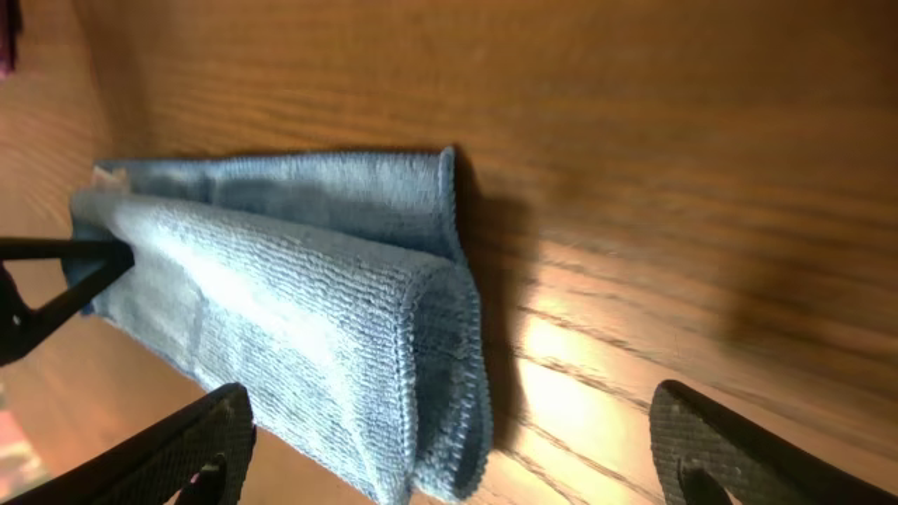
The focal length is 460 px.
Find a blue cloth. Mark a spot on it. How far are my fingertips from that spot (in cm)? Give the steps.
Where the fingertips would meet: at (444, 417), depth ~ 9.5 cm
Blue cloth: at (298, 293), depth ~ 13.8 cm
Forward = object depth - fingertip depth = 13.8 - 9.5 = 4.3 cm
Right of the fingertips ~ -4.4 cm
Down from the fingertips ~ -2.2 cm
Straight-line distance = sqrt(forward**2 + right**2 + down**2) = sqrt(4.3**2 + (-4.4)**2 + (-2.2)**2) = 6.5 cm
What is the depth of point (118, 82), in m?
0.255
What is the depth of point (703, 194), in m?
0.099
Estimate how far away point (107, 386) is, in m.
0.406
